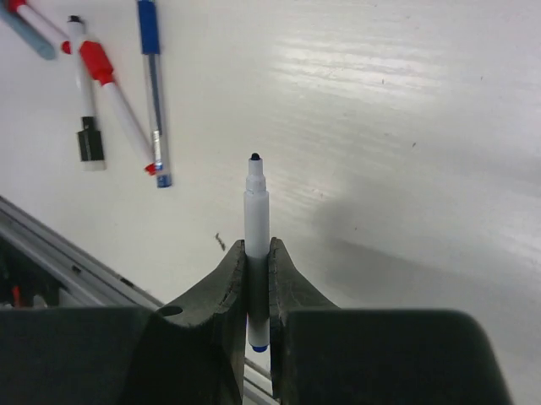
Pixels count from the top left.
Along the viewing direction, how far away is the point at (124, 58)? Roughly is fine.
about 22 cm
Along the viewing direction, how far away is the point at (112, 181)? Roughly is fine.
about 26 cm
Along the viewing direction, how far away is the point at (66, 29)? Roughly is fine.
about 25 cm
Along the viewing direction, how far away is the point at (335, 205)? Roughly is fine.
about 16 cm
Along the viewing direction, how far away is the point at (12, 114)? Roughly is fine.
about 32 cm
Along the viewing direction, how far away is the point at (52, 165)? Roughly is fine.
about 30 cm
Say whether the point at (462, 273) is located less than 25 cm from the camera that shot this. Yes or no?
yes
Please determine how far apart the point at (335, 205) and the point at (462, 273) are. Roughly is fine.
about 6 cm
